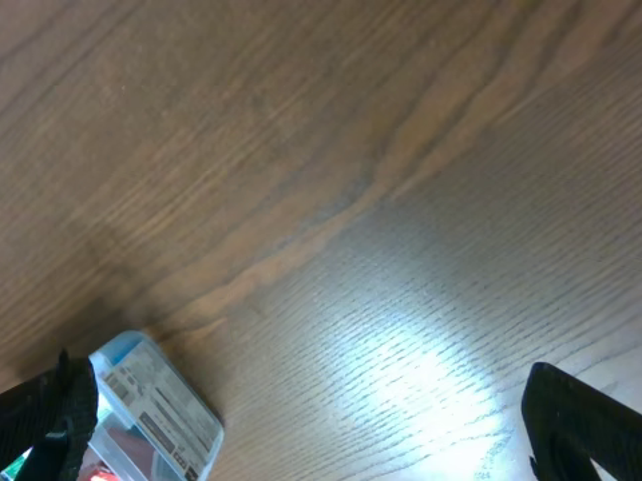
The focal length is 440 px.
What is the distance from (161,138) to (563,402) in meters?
0.267

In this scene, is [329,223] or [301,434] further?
[301,434]

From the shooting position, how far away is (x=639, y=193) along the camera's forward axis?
0.252 metres

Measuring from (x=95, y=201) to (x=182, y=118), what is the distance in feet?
0.289

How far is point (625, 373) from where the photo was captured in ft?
0.916

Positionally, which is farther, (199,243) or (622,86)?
(199,243)

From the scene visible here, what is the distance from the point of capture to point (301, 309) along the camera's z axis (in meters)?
0.297

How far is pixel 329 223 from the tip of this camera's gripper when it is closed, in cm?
19.1

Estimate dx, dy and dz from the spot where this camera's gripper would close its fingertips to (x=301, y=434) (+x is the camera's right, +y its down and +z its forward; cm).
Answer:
(-1.2, 11.0, 22.7)

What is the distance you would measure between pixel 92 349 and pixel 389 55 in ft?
0.978

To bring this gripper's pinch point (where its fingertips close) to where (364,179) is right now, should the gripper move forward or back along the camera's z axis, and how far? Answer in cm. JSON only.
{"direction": "forward", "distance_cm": 17.6}

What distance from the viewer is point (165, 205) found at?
292 mm

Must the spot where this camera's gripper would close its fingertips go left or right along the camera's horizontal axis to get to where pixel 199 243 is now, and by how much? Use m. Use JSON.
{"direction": "left", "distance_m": 0.080}

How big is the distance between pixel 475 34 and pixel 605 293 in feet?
0.571

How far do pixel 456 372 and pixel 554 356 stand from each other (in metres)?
0.062

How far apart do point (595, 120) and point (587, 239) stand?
6.9cm

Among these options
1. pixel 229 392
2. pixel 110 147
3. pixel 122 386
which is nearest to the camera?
pixel 122 386

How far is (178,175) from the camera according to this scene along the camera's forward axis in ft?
0.937

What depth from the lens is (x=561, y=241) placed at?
26.5cm

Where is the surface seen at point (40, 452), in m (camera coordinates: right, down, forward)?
(-0.054, 0.041, 0.081)

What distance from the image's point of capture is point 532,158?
0.837 ft

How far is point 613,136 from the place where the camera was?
24.7cm

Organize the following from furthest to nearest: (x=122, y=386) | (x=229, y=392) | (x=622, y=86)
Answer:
1. (x=229, y=392)
2. (x=122, y=386)
3. (x=622, y=86)

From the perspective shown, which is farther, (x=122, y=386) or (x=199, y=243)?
(x=199, y=243)

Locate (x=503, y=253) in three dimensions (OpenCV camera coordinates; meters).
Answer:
(0.113, 0.008, 0.271)

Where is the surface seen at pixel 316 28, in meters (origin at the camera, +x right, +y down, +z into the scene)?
(-0.003, -0.124, 0.253)

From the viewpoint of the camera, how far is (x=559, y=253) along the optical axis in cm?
26.6
